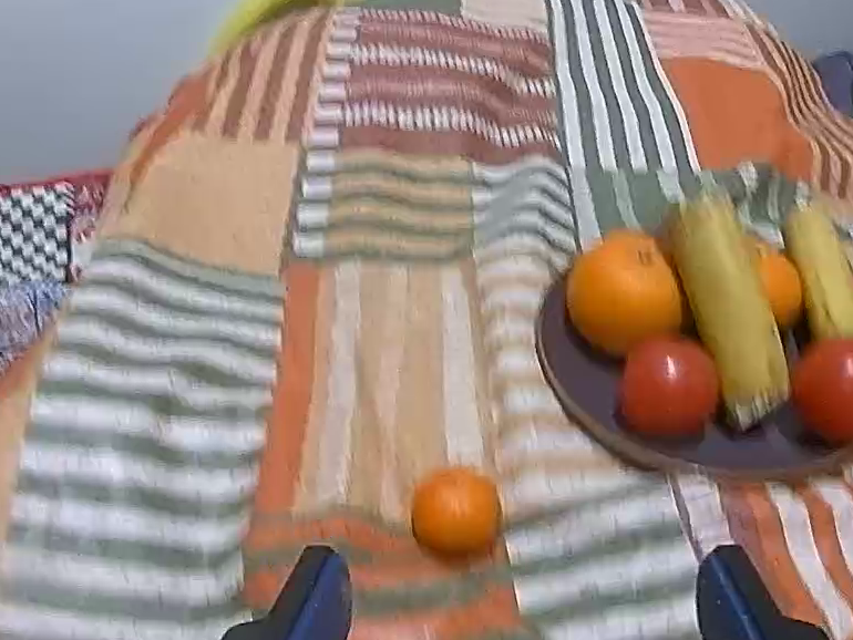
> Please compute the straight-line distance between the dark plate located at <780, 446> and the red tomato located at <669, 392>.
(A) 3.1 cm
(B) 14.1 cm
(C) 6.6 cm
(C)
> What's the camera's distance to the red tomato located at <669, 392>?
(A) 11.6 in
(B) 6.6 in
(A)
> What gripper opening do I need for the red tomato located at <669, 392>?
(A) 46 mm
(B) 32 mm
(A)
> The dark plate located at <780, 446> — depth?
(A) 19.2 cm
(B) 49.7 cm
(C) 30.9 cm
(C)
